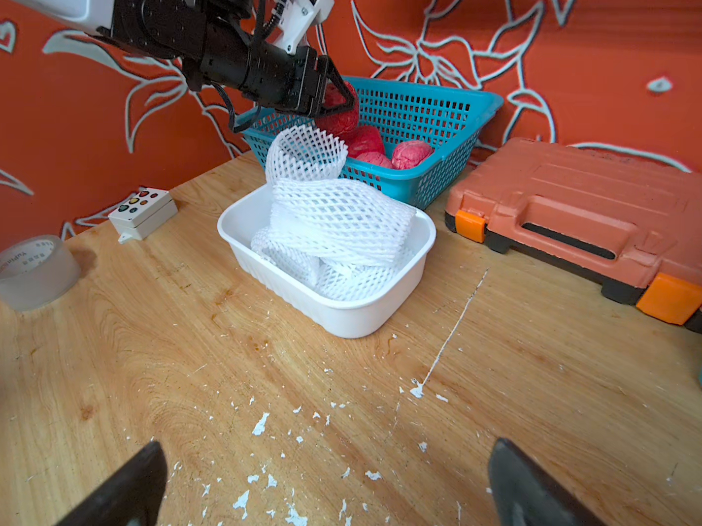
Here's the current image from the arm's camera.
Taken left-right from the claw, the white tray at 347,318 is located 0.015 m right.
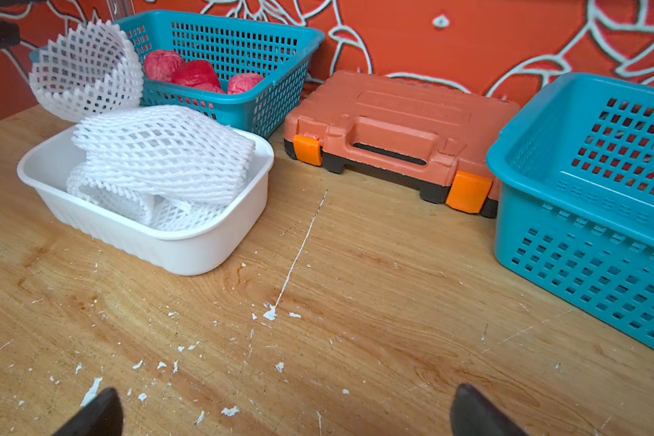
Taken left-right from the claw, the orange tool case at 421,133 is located 0.152 m right.
